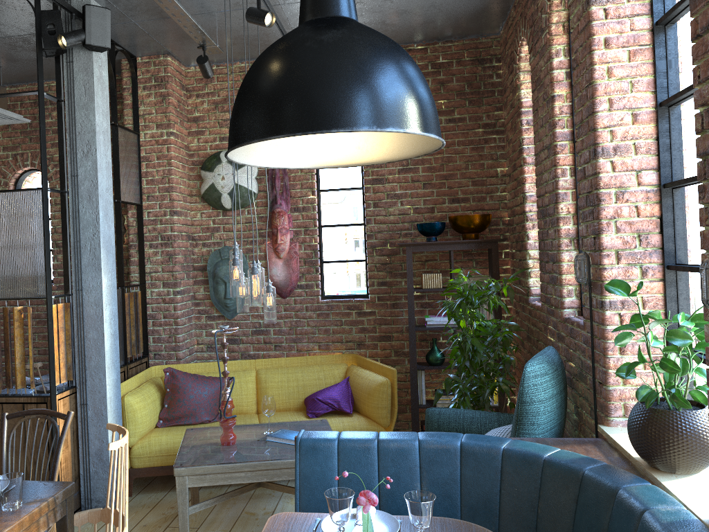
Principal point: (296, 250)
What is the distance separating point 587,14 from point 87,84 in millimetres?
2901

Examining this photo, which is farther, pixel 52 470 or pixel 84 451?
pixel 84 451

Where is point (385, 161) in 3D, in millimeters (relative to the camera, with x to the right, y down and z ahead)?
(245, -247, 1688)

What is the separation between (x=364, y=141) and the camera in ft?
5.61

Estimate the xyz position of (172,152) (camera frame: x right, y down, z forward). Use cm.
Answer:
(-103, -81, 504)

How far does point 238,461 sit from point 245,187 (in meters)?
2.52

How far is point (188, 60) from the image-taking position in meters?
5.25

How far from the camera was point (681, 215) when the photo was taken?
2488 millimetres

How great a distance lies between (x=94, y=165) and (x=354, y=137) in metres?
2.65

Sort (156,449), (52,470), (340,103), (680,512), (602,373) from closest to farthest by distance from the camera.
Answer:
(340,103) < (680,512) < (602,373) < (52,470) < (156,449)

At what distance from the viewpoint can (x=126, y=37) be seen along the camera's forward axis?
4.63 meters

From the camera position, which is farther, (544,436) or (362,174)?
(362,174)

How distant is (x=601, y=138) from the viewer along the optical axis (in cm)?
262

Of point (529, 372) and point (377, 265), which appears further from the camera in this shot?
point (377, 265)

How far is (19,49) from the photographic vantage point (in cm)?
479

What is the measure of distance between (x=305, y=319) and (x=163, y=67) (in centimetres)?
243

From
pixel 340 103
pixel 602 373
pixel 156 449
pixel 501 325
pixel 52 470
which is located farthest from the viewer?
pixel 156 449

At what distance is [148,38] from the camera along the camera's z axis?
4.68 meters

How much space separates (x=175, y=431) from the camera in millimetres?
4360

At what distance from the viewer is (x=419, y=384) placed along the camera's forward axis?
4.76 metres

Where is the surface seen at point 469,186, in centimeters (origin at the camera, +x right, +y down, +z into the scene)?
(141, -52, 497)

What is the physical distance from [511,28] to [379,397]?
2827 mm

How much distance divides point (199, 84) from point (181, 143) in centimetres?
59
